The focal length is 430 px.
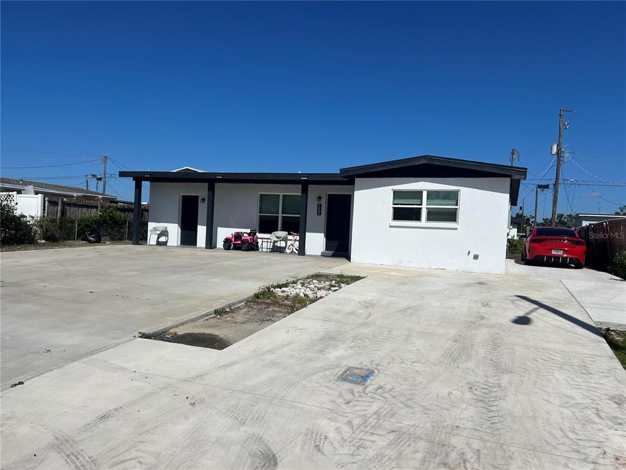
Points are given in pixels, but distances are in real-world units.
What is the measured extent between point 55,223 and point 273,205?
8383 millimetres

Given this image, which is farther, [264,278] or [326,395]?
[264,278]

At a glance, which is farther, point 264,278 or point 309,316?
point 264,278

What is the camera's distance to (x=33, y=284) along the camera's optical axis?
809cm

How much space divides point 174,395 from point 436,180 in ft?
35.0

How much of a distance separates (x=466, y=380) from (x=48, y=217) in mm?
17004

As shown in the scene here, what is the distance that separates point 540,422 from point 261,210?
47.9ft

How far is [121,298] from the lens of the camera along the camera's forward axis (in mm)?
7156

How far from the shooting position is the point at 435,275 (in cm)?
1131

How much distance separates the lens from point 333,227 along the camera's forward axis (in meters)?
16.1

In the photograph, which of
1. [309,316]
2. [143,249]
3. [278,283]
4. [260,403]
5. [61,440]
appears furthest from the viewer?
[143,249]

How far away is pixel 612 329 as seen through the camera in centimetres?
633

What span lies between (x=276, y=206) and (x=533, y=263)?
32.1ft

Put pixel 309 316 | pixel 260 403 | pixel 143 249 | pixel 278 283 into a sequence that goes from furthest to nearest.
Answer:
pixel 143 249
pixel 278 283
pixel 309 316
pixel 260 403

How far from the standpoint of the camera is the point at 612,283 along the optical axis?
10680 mm

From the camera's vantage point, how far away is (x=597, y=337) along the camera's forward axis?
5.66 m

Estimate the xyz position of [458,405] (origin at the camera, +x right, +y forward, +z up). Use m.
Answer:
(1.24, 3.66, -1.46)

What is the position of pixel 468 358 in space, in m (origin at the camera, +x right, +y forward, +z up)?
(1.73, 4.76, -1.38)

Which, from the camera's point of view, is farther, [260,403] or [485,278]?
[485,278]

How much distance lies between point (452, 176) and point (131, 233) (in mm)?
14422

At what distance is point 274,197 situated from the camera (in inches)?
674

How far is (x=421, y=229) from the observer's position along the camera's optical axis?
506 inches

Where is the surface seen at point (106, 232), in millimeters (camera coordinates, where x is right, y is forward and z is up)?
(-8789, 18219, 91)
